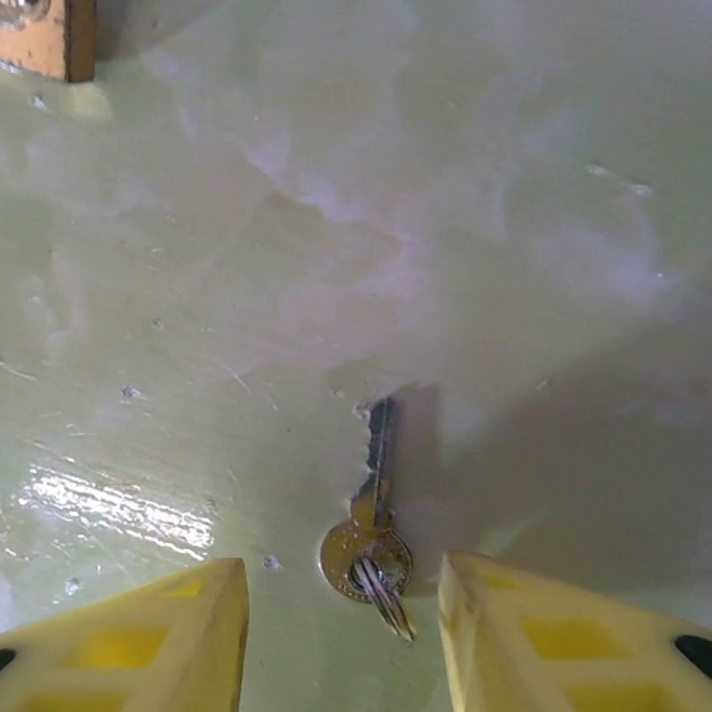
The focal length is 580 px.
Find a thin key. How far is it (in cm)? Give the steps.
Location: (373, 512)
Edge pixels: (371, 528), (375, 404)
Size in pixels = √((375 - 371)² + (528 - 404)²) = 124 px
Actual size ≈ 2.1 cm
Distance from the camera = focal length × actual size / size in pixels = 580 × 2.1 / 124 = 9.8 cm
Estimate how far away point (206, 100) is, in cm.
10.1
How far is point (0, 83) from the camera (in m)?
0.107
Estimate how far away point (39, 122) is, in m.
0.106
